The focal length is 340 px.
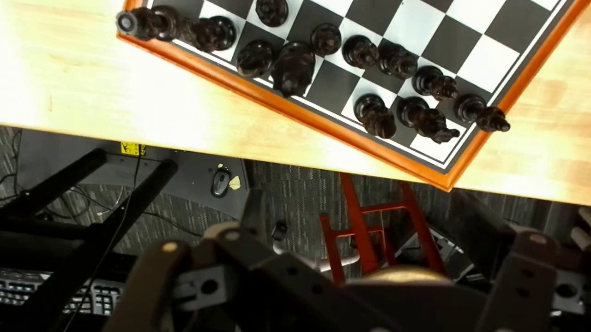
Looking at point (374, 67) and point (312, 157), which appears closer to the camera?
point (374, 67)

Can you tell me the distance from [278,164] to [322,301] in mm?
1407

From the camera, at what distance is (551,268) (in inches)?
3.68

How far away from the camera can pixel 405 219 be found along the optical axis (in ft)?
5.052

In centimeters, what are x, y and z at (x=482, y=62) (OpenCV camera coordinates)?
(17.1, -9.6, 31.2)

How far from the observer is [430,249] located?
105.3 centimetres

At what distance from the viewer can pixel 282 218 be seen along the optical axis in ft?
5.250

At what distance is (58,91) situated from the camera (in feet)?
1.180

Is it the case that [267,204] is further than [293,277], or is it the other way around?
[267,204]

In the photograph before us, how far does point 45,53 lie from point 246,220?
348 millimetres

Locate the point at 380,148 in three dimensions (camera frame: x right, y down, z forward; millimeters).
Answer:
(89, -19, 354)

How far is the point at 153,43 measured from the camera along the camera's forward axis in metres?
0.322

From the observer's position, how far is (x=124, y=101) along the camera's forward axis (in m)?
0.360

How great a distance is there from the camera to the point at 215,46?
0.286 m

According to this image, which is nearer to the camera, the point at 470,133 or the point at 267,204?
the point at 470,133

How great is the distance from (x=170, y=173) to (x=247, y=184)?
0.951ft

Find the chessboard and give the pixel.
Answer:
(286, 108)

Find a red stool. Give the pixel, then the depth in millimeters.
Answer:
[362, 230], 1039 millimeters

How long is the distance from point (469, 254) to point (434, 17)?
23.5 cm
